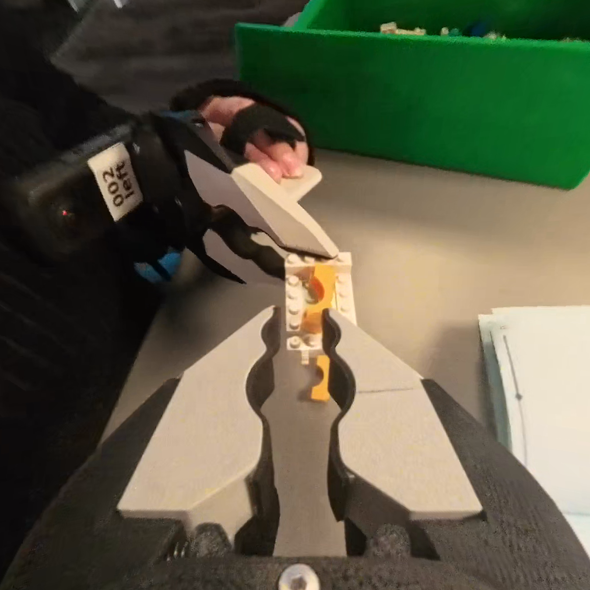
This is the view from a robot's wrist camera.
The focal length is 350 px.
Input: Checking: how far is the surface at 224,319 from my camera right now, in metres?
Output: ~0.285m.
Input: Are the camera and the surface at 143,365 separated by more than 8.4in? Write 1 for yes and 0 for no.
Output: 1
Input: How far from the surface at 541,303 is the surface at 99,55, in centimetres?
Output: ~261.1cm.
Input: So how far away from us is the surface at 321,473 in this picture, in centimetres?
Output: ~21.0cm.
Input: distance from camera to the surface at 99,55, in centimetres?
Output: ~215.7cm.
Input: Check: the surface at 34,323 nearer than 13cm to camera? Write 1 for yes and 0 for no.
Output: 0
